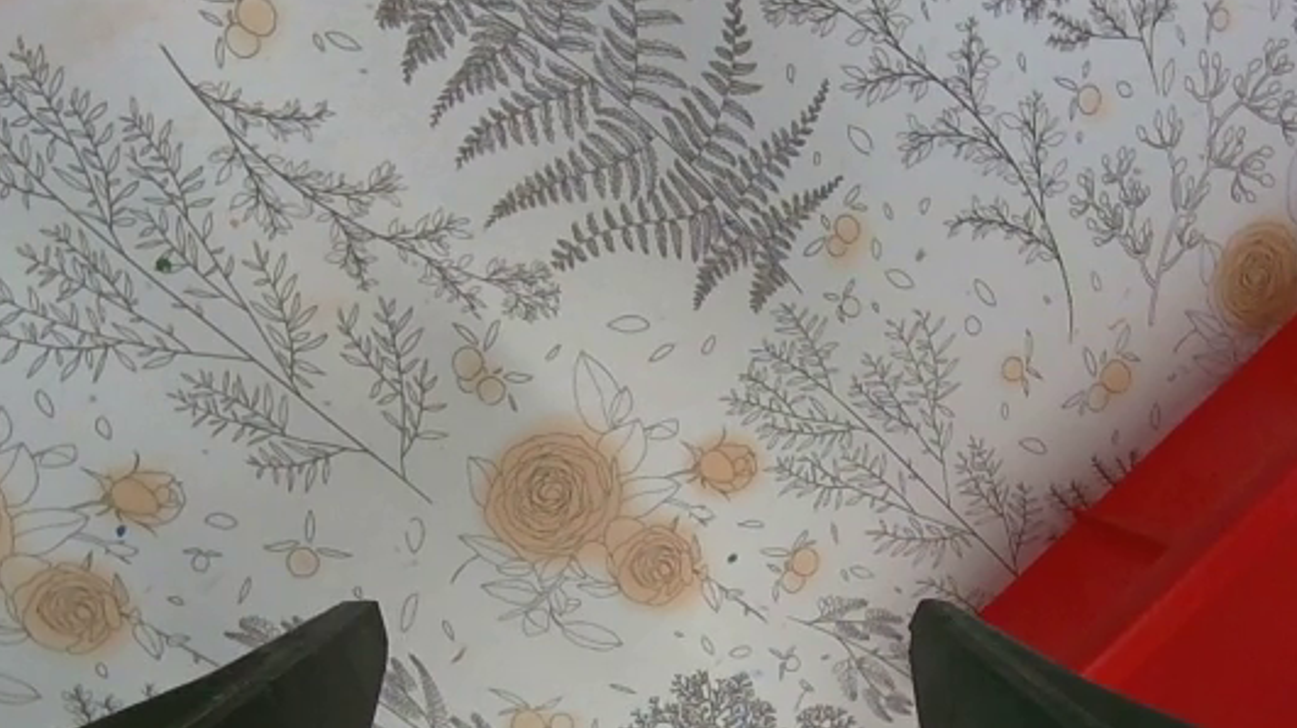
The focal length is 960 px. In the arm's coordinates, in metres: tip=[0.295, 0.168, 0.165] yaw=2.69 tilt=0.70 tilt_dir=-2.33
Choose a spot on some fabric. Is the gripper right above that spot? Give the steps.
Fabric: at (648, 294)
Spot straight below the gripper: (528, 461)
Offset right in the image ≈ 0.037 m
Offset up in the image ≈ 0.049 m
Image right, in the arm's axes = (cos(yaw), sin(yaw)) = (cos(2.69), sin(2.69)) = (-0.900, 0.436)
Image up, in the arm's axes = (-sin(yaw), cos(yaw)) = (-0.436, -0.900)
Move = offset right * image right + offset up * image up = 0.037 * (-0.900, 0.436) + 0.049 * (-0.436, -0.900) = (-0.055, -0.028) m
Target = tip + move = (0.295, 0.168) + (-0.055, -0.028) = (0.240, 0.140) m
Distance to move = sqrt((-0.055)^2 + (-0.028)^2) = 0.062 m
Lined up (within 0.02 m)? 0.062 >= 0.02, so no
